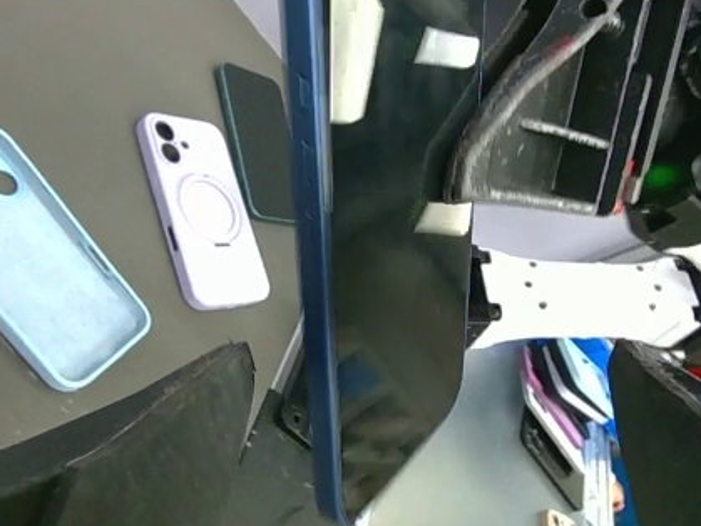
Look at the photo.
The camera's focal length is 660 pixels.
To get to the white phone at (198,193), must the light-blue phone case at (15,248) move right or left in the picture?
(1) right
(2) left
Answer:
1
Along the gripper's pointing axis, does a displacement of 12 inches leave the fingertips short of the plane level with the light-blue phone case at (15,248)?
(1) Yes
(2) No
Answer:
2
